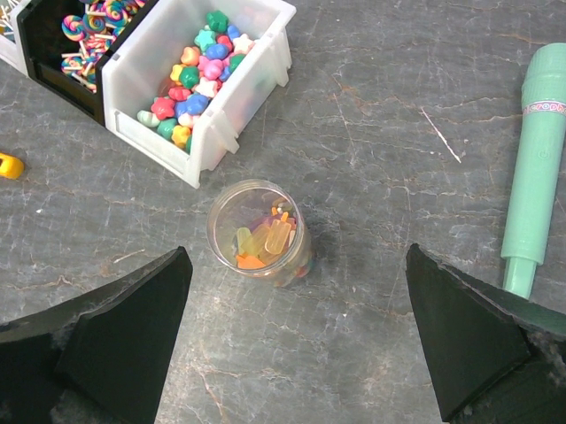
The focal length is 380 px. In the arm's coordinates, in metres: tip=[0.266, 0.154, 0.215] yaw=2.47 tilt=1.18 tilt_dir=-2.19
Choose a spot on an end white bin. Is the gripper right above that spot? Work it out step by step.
End white bin: at (137, 69)
Going straight down, the gripper lands at: (326, 296)
Gap right in the image ≈ -0.174 m
Gap up in the image ≈ 0.211 m
Image right, in the arm's axes = (cos(yaw), sin(yaw)) = (cos(2.47), sin(2.47)) = (-0.783, 0.622)
Image up, in the arm's axes = (-sin(yaw), cos(yaw)) = (-0.622, -0.783)
Move = gap right × image right + gap up × image up = -0.174 × (-0.783, 0.622) + 0.211 × (-0.622, -0.783) = (0.005, -0.273) m
New position = tip + move = (0.266, 0.154) + (0.005, -0.273) = (0.271, -0.119) m
Distance to move = √(0.005² + (-0.273)²) = 0.273 m
Lined up (within 0.02 m)? 0.273 ≥ 0.02, so no
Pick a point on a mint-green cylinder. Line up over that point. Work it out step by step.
Mint-green cylinder: at (552, 80)
Going straight down, the gripper lands at: (326, 296)
Gap right in the image ≈ 0.203 m
Gap up in the image ≈ 0.180 m
Image right, in the arm's axes = (cos(yaw), sin(yaw)) = (cos(2.47), sin(2.47)) = (-0.783, 0.622)
Image up, in the arm's axes = (-sin(yaw), cos(yaw)) = (-0.622, -0.783)
Move = gap right × image right + gap up × image up = 0.203 × (-0.783, 0.622) + 0.180 × (-0.622, -0.783) = (-0.271, -0.015) m
New position = tip + move = (0.266, 0.154) + (-0.271, -0.015) = (-0.005, 0.139) m
Distance to move = √((-0.271)² + (-0.015)²) = 0.271 m
Already lined up (within 0.02 m)? 0.271 ≥ 0.02, so no
